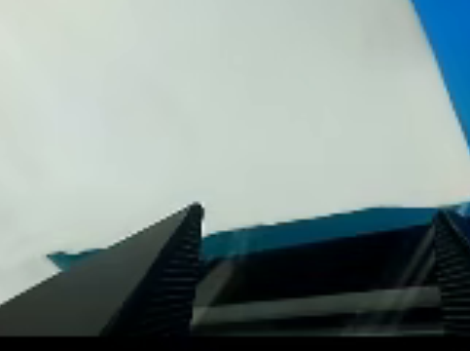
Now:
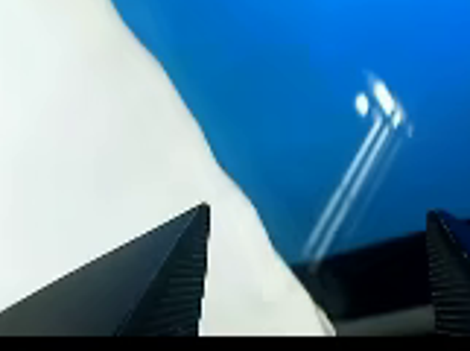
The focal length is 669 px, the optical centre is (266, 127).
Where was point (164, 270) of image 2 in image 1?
on the gripper
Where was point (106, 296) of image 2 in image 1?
on the gripper
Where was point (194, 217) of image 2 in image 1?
on the gripper
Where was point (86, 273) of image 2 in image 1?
on the gripper
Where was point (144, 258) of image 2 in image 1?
on the gripper
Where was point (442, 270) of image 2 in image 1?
on the gripper
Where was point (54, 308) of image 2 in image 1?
on the gripper
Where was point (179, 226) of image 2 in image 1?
on the gripper
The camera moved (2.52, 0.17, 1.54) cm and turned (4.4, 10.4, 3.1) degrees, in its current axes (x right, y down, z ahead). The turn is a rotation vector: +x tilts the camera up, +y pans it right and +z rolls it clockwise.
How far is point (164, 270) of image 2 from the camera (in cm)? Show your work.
Match in image 1: it moves with the camera, so can't triangulate
Depth by eye: about 13.4 cm
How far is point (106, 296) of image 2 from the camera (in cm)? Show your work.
Match in image 1: it moves with the camera, so can't triangulate
Depth by eye: about 11.3 cm
